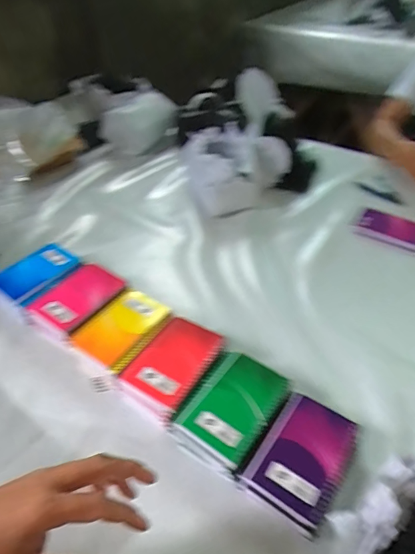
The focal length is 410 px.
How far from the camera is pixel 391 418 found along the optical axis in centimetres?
57.9

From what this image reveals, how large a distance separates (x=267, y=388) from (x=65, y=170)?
78.9 cm

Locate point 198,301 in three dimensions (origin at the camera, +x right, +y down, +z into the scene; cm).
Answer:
(-1.6, 4.4, 73.5)

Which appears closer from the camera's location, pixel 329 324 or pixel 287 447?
pixel 287 447

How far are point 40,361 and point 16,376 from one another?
0.124 feet

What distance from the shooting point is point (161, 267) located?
0.76 metres

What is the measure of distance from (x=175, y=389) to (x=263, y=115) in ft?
2.30

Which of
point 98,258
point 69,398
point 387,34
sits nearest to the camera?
point 69,398

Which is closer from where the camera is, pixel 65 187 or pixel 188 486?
pixel 188 486

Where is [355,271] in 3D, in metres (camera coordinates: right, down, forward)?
(0.273, -0.010, 0.758)

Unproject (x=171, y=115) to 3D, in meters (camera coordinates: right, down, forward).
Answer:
(-0.094, -0.426, 1.080)

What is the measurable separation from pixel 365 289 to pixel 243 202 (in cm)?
29.4

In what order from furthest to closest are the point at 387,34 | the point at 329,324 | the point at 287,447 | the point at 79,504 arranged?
the point at 387,34 → the point at 329,324 → the point at 287,447 → the point at 79,504

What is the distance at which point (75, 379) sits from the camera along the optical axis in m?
0.58

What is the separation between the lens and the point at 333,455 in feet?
1.52

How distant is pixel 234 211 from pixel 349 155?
0.38m

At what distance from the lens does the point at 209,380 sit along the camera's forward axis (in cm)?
52.2

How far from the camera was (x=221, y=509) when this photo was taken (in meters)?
0.46

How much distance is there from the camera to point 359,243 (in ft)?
2.62

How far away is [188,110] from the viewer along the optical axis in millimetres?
1077

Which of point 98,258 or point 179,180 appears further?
point 179,180

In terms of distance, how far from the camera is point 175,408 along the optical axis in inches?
19.67

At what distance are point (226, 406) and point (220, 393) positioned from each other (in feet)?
0.06
